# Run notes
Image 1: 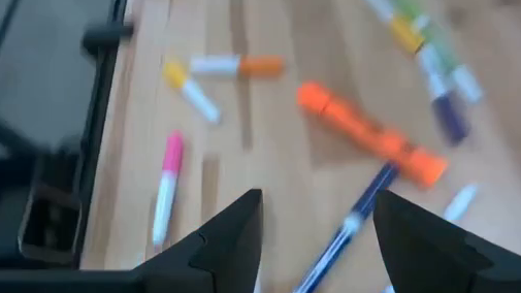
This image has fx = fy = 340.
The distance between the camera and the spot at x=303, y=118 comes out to 11 inches.
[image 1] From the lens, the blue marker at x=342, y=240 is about 8 inches away.
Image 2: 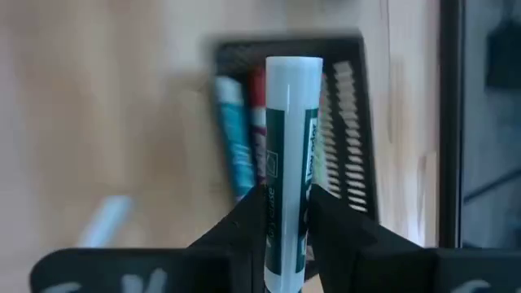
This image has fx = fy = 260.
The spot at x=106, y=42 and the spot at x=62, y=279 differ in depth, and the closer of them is the spot at x=62, y=279.
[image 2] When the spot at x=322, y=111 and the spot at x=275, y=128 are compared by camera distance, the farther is the spot at x=322, y=111.
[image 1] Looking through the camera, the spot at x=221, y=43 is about 13 inches away.
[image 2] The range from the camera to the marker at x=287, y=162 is 3 inches.
